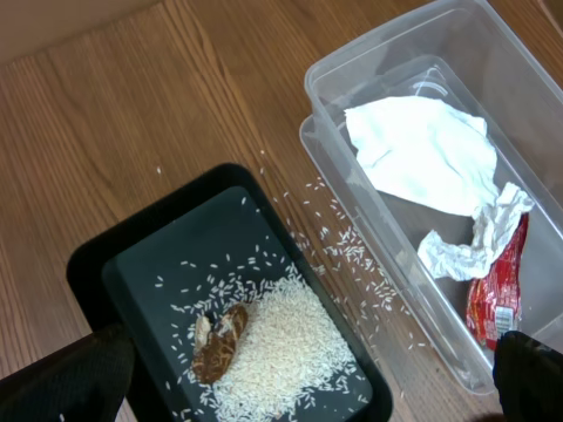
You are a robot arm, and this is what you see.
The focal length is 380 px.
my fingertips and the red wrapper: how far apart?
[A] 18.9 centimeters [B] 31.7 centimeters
B

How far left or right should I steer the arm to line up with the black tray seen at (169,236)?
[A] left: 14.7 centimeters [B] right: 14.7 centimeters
A

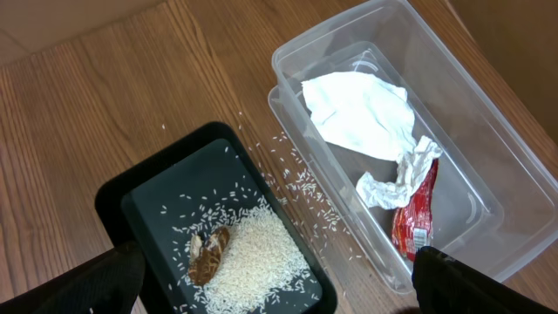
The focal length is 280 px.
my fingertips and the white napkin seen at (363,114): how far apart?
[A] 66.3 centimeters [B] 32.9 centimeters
B

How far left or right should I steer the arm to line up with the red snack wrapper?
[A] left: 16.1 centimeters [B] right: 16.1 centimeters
B

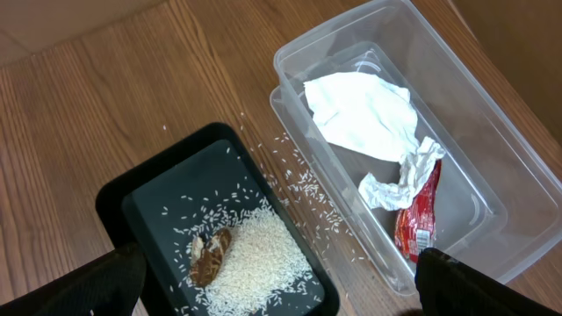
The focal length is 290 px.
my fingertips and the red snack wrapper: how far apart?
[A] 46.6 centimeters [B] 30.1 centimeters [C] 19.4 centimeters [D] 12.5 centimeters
B

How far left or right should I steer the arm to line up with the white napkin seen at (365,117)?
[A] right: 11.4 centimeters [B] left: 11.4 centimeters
A

